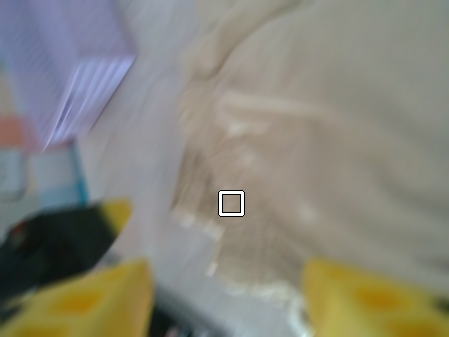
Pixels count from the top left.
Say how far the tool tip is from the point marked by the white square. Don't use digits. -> fifteen centimetres
